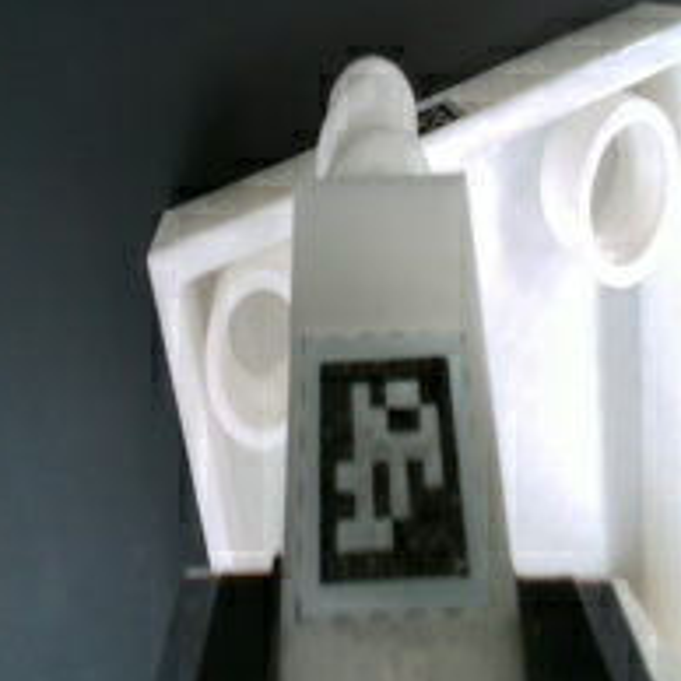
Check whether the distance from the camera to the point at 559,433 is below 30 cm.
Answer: yes
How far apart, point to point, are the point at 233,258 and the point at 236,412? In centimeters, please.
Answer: 2.8 cm
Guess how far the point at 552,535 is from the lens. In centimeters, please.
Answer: 22.2 cm
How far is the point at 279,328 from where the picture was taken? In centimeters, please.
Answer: 18.8 cm
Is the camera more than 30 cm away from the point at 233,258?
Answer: no
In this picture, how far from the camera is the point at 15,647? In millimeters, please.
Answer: 206 mm
